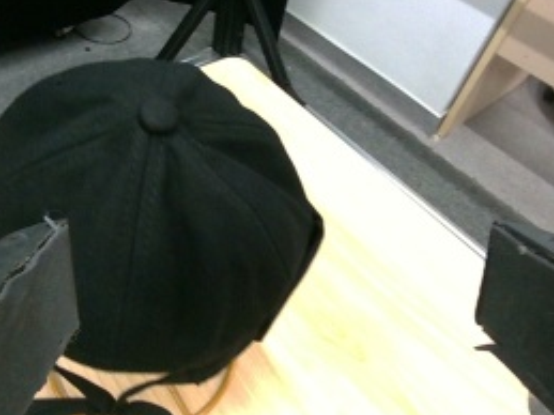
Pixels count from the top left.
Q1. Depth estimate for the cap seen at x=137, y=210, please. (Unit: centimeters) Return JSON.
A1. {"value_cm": 17.8}

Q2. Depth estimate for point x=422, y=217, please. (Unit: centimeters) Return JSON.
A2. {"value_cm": 53.3}

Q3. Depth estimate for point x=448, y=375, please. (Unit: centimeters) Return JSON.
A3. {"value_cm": 41.9}

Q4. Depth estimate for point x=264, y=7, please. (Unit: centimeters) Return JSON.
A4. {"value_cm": 148.3}

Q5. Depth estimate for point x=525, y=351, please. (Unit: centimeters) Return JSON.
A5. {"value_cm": 8.6}

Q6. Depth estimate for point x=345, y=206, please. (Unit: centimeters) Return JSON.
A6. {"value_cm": 52.0}

